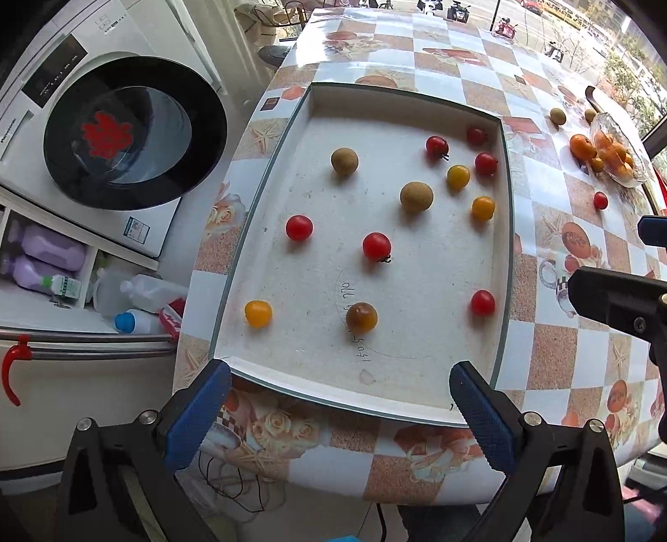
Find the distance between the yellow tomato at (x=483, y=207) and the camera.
0.196 meters
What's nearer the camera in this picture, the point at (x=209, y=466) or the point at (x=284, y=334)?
the point at (x=284, y=334)
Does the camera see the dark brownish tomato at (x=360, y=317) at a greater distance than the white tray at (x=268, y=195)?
nope
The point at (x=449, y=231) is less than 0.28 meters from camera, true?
yep
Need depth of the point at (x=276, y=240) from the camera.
0.227 meters
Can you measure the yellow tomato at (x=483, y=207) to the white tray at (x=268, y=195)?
0.187 meters
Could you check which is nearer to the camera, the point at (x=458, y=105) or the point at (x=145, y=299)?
the point at (x=458, y=105)
